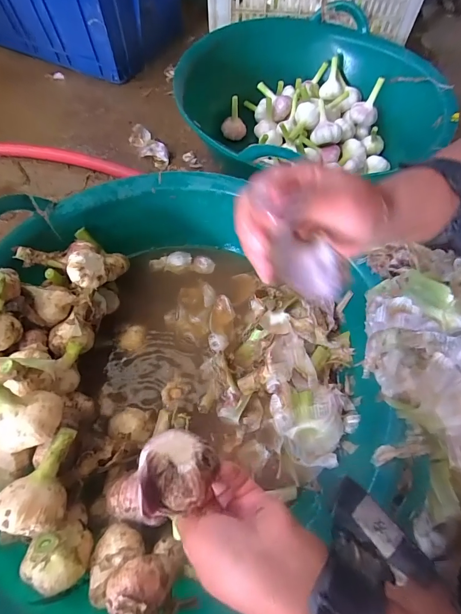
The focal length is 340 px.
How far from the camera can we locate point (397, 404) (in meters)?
0.362

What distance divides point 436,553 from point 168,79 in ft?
3.878

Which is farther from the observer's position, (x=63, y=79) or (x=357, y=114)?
(x=63, y=79)

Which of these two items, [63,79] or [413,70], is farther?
[63,79]

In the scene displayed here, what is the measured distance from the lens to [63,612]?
12.84 inches

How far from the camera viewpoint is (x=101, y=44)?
0.867 metres

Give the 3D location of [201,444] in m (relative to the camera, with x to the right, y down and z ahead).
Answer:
(-0.023, 0.111, 0.291)

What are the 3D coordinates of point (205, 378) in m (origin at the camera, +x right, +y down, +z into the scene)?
(-0.034, 0.099, 0.497)

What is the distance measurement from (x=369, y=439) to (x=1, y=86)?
1.245m

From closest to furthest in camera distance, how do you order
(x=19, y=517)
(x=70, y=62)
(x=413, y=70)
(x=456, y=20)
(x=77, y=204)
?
(x=19, y=517) < (x=77, y=204) < (x=413, y=70) < (x=70, y=62) < (x=456, y=20)

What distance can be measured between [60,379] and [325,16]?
95.3 cm

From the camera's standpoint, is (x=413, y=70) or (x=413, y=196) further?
(x=413, y=70)

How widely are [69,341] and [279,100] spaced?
2.305ft

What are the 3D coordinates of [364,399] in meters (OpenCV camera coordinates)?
(0.168, 0.114, 0.430)

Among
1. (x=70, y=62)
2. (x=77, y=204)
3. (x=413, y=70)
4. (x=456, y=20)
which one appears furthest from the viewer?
(x=456, y=20)

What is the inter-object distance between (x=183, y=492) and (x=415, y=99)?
2.965 feet

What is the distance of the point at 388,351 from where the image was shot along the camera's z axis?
402mm

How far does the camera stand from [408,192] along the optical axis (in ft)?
0.876

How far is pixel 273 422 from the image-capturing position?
1.503ft

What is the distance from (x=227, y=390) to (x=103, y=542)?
0.208 meters

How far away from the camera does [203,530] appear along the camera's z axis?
252 millimetres

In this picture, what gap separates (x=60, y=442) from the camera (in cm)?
36.9

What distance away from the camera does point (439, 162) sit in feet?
0.897
